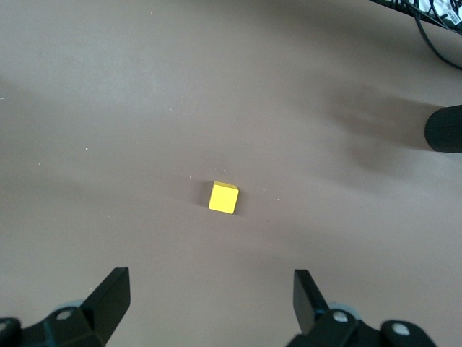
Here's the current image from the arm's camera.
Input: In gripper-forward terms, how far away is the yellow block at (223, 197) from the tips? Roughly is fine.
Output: 15 inches
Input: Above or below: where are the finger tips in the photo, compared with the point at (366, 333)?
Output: above
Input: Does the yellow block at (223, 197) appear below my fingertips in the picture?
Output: no
